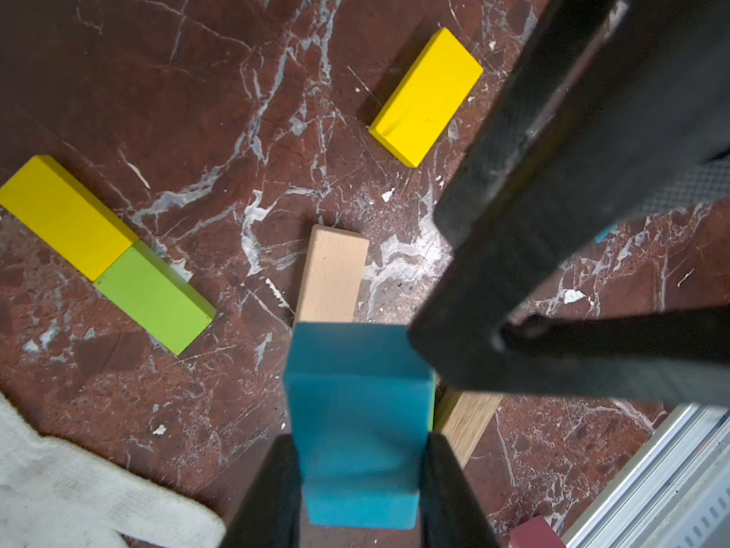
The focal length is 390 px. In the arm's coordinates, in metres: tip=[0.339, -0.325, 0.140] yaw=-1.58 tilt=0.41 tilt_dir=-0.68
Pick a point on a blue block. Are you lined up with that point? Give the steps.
Blue block: pixel (358, 379)
Spot straight below the gripper: (361, 454)
Gap right in the picture ≈ -0.005 m
Gap up in the picture ≈ 0.028 m
Picture right, in the arm's axes = (cos(yaw), sin(yaw)) = (cos(-1.58), sin(-1.58)) = (-0.009, -1.000)
Picture up, in the arm's axes = (-sin(yaw), cos(yaw)) = (1.000, -0.009)
Move = gap right * picture right + gap up * picture up = -0.005 * (-0.009, -1.000) + 0.028 * (1.000, -0.009) = (0.028, 0.005) m
New position = tip + move = (0.339, -0.325) + (0.028, 0.005) = (0.367, -0.320) m
Distance to move = sqrt(0.028^2 + 0.005^2) = 0.028 m
Lined up (within 0.02 m)? 0.028 >= 0.02, so no
